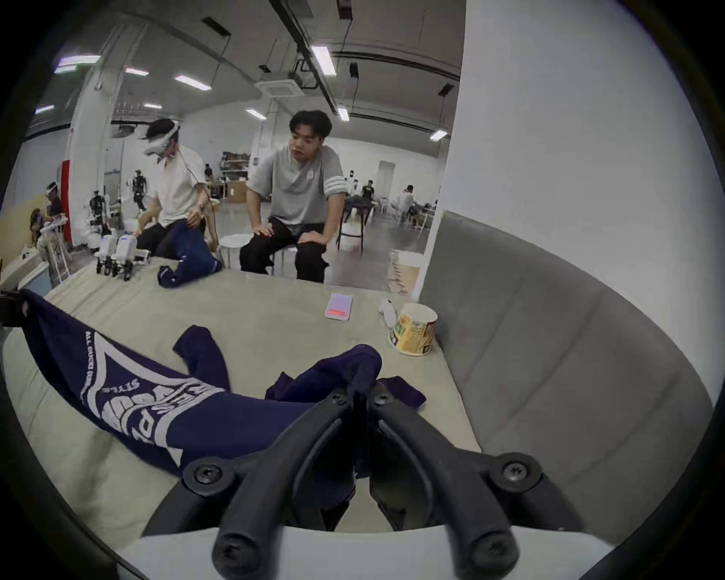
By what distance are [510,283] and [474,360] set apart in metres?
0.189

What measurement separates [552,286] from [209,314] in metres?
0.818

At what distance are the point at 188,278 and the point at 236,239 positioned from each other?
0.690 metres

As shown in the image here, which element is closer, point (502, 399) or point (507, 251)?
point (502, 399)

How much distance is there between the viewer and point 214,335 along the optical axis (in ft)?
1.555

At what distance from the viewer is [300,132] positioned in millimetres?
817

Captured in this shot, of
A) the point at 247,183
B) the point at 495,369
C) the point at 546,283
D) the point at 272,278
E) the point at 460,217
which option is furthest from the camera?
the point at 247,183

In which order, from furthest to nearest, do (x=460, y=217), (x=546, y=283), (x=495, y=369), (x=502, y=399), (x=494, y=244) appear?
(x=460, y=217), (x=494, y=244), (x=495, y=369), (x=502, y=399), (x=546, y=283)

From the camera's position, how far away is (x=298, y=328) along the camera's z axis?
58.8cm

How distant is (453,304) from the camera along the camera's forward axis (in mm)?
575

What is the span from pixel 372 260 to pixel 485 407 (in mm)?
2806

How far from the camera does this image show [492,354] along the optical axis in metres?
0.370

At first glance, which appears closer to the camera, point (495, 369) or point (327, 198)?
point (495, 369)

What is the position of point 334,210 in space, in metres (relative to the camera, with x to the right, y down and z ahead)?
(-0.145, -0.416, 1.061)

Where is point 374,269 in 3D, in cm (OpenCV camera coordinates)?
(15.0, -26.8, 273.9)

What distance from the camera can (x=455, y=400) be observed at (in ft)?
1.445

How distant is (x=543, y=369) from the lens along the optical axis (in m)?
0.234

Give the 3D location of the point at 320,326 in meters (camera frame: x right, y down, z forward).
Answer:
(-0.123, 0.105, 0.613)

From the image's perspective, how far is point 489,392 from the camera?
0.348 meters

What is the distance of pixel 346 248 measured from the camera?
3.051 meters

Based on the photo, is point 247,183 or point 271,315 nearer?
point 271,315

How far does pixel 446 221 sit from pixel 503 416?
24.15 inches

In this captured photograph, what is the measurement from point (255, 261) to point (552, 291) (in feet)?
3.774
